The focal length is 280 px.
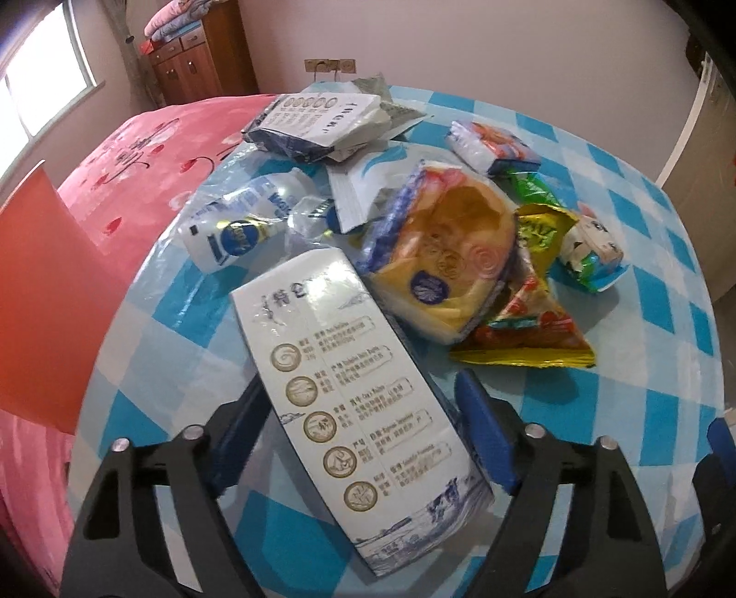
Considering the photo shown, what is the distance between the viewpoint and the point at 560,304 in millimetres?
147

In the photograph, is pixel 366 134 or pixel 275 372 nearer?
pixel 275 372

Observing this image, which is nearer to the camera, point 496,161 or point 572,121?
point 496,161

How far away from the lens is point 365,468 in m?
0.08

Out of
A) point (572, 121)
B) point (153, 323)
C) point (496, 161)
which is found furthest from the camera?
point (572, 121)

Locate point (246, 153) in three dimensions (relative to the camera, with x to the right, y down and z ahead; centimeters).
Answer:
(-11.5, -13.9, 22.5)

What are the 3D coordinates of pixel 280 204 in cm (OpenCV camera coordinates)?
(-5.2, -5.6, 15.5)

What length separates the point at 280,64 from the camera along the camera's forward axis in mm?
1265

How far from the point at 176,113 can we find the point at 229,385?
1036 mm

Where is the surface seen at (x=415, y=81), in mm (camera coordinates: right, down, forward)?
(242, -1092, 1098)

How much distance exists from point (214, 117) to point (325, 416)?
30.61 inches

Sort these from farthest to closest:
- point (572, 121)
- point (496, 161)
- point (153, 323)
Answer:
point (572, 121) → point (496, 161) → point (153, 323)

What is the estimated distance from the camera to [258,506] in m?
0.10

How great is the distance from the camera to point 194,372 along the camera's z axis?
0.429 feet

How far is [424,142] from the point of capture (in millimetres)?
226

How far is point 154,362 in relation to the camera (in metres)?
0.13

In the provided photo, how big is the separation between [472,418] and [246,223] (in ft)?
0.48

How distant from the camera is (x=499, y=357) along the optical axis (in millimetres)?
122

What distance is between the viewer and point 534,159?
0.593ft

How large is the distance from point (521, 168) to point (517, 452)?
0.20 metres

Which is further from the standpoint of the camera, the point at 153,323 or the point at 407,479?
the point at 153,323

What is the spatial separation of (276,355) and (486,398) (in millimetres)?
76

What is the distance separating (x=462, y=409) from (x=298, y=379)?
0.06 metres
